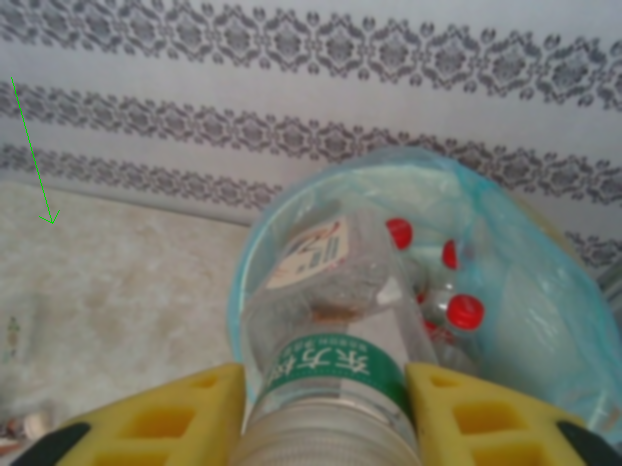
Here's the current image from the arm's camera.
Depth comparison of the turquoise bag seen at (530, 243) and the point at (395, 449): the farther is the turquoise bag seen at (530, 243).
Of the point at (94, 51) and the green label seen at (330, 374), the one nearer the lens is the green label seen at (330, 374).
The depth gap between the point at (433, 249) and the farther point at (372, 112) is 7.3 cm.
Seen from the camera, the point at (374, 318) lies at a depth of 11.3 cm.
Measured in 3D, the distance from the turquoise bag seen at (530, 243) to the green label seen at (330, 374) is 27.9 cm.
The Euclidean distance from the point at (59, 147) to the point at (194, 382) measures 74.3 cm.
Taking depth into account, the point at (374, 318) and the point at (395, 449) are 4.5 cm apart.
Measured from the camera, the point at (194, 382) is 7.9 cm away.
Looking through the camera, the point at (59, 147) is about 66.3 cm away.
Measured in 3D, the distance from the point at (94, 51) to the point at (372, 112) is 36.9 cm.
